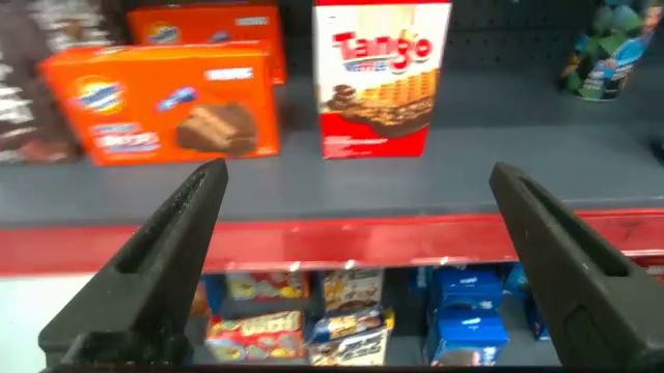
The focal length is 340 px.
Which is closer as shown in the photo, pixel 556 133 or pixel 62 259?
pixel 62 259

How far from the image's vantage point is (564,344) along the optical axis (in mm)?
82

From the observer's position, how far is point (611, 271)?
0.078 metres

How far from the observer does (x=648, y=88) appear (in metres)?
0.444

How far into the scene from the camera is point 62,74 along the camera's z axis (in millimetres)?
274

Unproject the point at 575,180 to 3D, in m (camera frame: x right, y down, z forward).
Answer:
(0.219, -0.010, 0.299)

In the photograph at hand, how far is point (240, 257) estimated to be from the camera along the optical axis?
284 millimetres

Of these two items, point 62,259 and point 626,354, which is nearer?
point 626,354

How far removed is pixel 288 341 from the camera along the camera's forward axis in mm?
567

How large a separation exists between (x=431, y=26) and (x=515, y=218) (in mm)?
203

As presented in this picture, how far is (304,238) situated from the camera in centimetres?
27.8

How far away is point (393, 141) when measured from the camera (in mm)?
317

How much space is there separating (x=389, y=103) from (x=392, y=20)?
6.6 centimetres

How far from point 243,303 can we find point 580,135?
0.607 m

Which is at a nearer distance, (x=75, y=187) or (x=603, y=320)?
(x=603, y=320)

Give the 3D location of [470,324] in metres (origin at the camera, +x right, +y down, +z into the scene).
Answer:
(0.207, 0.197, 0.498)

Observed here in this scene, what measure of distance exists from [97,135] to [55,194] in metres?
0.063
